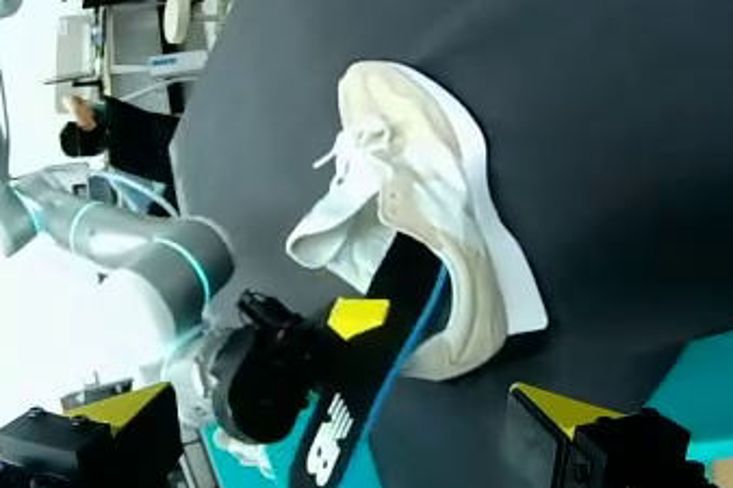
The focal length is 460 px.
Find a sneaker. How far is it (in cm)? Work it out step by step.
Position in the image: (406, 155)
Edges: (337, 141), (524, 331)
Size in the image = √((524 − 337)² + (331 − 141)²) = 267 px
Physical size ≈ 20.5 cm
Distance from the camera = focal length × physical size ÷ size in the image = 460 × 20.5 ÷ 267 = 35.3 cm
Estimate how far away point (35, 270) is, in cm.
269.1
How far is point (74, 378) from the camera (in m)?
2.613
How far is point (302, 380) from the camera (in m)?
0.364
